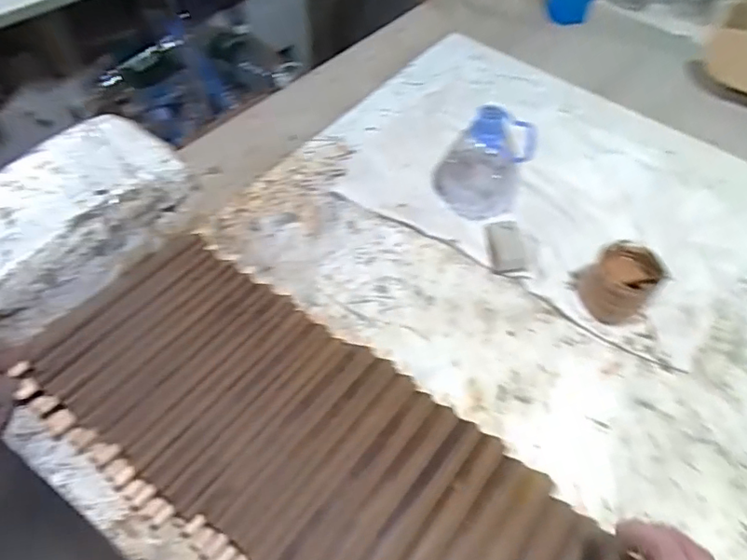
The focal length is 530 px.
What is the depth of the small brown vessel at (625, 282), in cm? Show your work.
Endpoints: (588, 312), (654, 252)
True size ≈ 9.5 cm
Apparent size = √((654 − 588)² + (312 − 252)²) = 89 px
Depth = focal length × true size / apparent size = 530 × 9.5 / 89 = 56.6 cm
